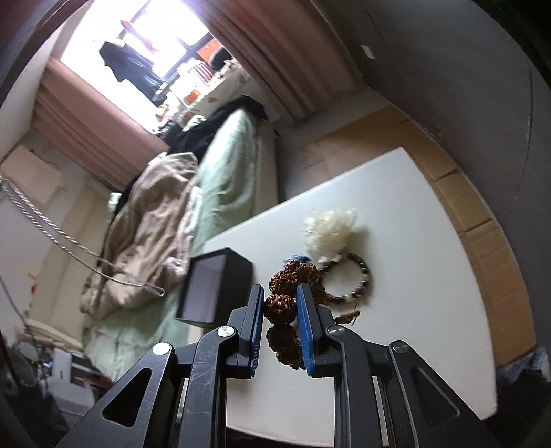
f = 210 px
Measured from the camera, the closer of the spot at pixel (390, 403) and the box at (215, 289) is the spot at pixel (390, 403).
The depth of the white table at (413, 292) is 17.6 centimetres.
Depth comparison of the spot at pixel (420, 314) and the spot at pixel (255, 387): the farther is the spot at pixel (255, 387).
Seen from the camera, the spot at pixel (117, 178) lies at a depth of 175.5 centimetres.
